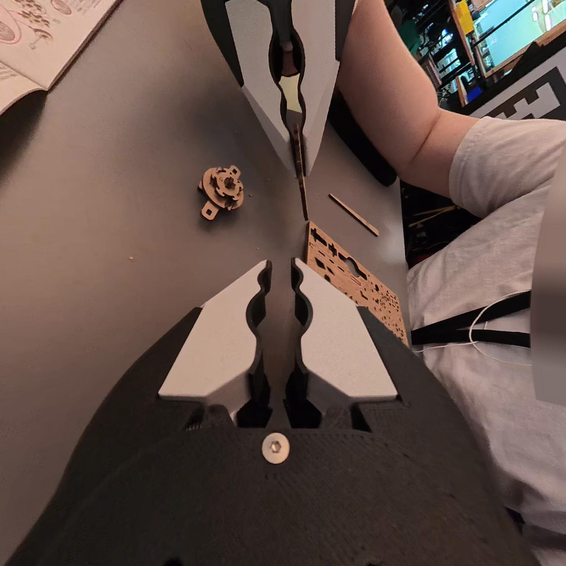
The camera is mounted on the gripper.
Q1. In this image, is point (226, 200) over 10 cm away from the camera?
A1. Yep

